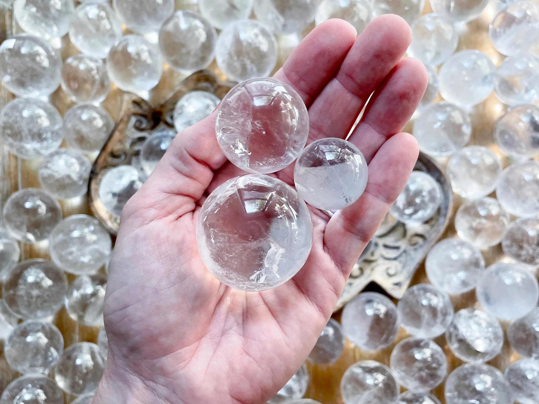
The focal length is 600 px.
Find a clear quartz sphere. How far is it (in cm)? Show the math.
Pixel: (254, 232)
Opposite edges: (206, 265), (302, 200)
Apparent span = sqrt((302 - 206)**2 + (265 - 200)**2) = 116 px
Actual span ~ 4.6 cm
Depth = focal length * actual span / apparent span = 600 * 4.6 / 116 = 23.8 cm
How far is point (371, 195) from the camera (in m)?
0.263
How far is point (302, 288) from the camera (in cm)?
26.3
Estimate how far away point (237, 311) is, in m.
0.261
